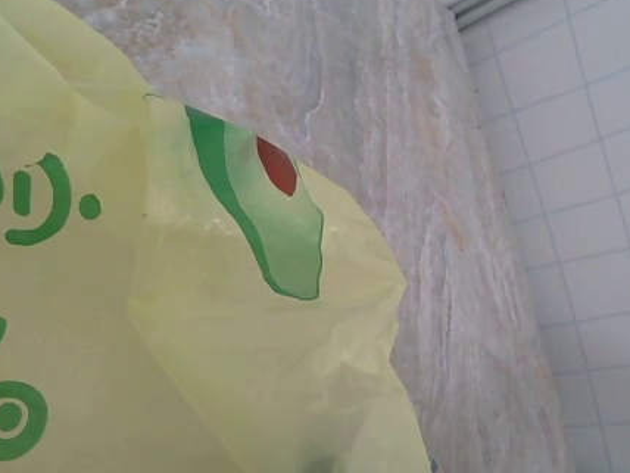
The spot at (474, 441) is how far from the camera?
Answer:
50.4 cm
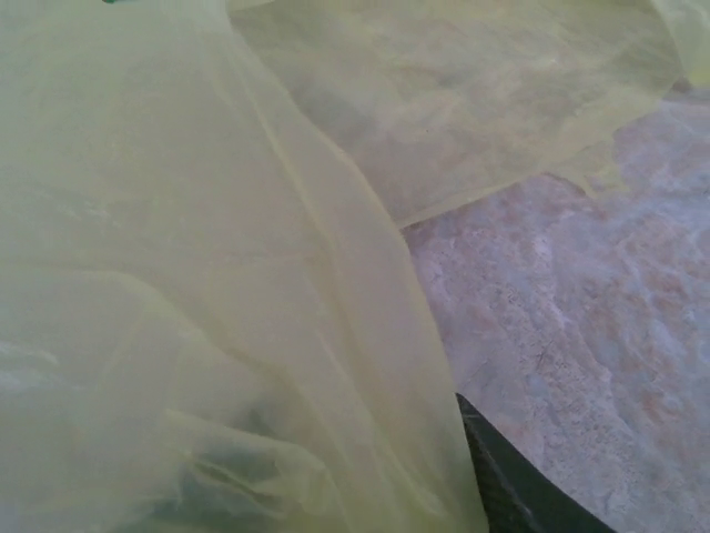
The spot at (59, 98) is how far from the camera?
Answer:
18.3 cm
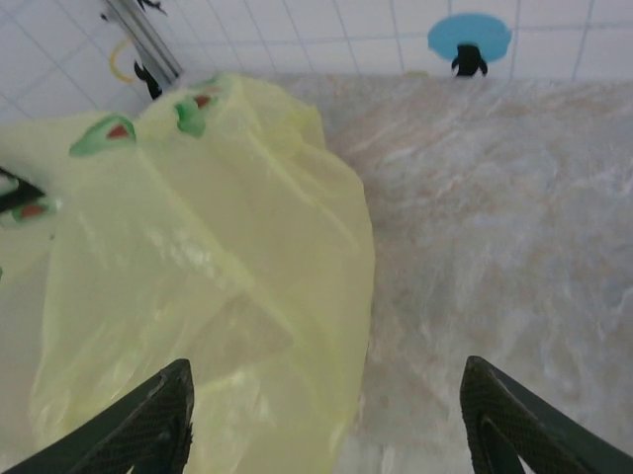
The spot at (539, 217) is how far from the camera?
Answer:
30.3 cm
